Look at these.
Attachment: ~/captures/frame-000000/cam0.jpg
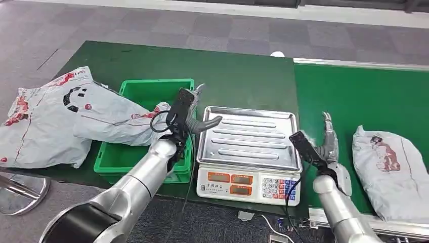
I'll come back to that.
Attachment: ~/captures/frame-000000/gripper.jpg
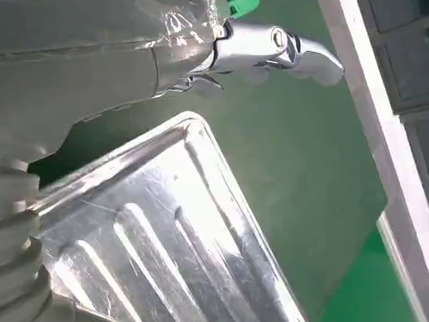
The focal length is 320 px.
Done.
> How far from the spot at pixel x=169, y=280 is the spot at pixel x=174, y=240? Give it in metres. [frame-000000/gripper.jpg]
0.032
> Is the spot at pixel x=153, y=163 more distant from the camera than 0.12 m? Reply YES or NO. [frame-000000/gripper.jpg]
YES
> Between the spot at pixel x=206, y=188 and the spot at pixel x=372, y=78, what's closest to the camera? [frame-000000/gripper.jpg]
spot at pixel x=206, y=188
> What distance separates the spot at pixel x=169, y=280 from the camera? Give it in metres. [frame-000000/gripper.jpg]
0.263
